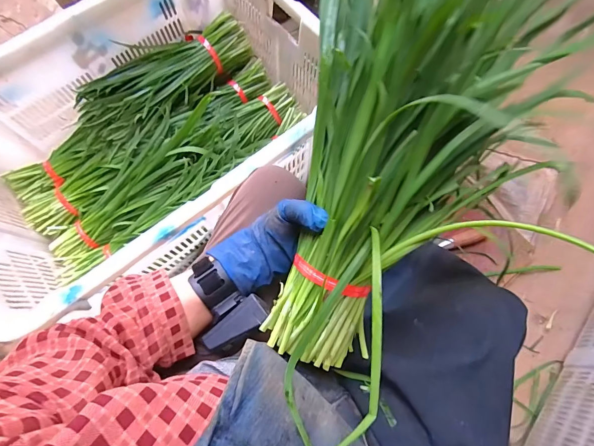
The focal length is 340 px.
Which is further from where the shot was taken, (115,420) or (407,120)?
(407,120)

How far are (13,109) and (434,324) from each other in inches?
32.90

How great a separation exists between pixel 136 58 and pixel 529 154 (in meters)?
1.08

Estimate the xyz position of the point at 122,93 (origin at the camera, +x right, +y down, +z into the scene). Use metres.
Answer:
(-0.367, -0.272, 0.713)

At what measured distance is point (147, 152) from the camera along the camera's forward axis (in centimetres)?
68.1

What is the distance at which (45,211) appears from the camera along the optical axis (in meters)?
0.70

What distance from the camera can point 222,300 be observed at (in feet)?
1.15

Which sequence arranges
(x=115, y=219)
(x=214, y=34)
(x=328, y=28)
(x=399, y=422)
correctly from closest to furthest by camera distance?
(x=328, y=28)
(x=399, y=422)
(x=115, y=219)
(x=214, y=34)

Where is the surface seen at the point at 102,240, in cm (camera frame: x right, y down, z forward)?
(-39.8, 3.6, 69.2)

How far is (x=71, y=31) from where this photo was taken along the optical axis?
0.63m

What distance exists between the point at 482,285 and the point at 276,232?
25.0 cm

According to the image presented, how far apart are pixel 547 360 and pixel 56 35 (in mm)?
1215

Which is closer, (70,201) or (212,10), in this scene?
(70,201)

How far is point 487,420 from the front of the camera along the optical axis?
13.07 inches

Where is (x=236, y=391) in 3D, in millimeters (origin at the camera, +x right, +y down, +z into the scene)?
(-44, 123, 249)

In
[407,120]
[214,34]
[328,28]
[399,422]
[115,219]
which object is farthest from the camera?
[214,34]

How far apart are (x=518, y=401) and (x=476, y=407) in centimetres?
55.4

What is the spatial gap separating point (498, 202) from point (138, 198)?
86.5 cm

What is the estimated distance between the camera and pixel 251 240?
36.4 centimetres

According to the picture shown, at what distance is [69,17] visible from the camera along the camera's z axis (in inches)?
24.24

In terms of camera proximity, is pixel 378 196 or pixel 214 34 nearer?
pixel 378 196

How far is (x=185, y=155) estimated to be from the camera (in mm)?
673

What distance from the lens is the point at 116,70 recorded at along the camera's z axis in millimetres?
733
